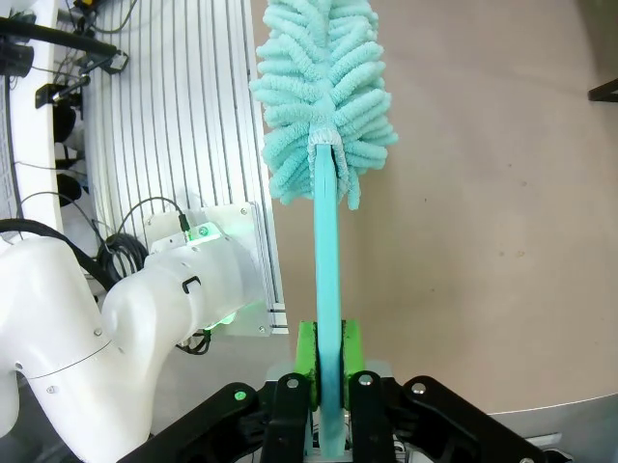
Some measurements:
(1) distance from camera to the duster handle at x=326, y=241? No need to be exact. Write numbers in words.
Solution: Thirteen centimetres.
(2) Which sits further from the lens, the surface at x=143, y=354 or the surface at x=283, y=54?
Solution: The surface at x=143, y=354.
(3) Is it the surface at x=546, y=374 or the surface at x=119, y=443 that's farther from the camera?
Solution: The surface at x=546, y=374.
(4) Estimate depth: the surface at x=406, y=99. No need to be exact. Write numbers in words.
Solution: Thirty-five centimetres.
(5) Could you estimate how far the surface at x=555, y=196 is from the camera? No need to be exact. Write numbers in words.
Solution: Thirty-two centimetres.
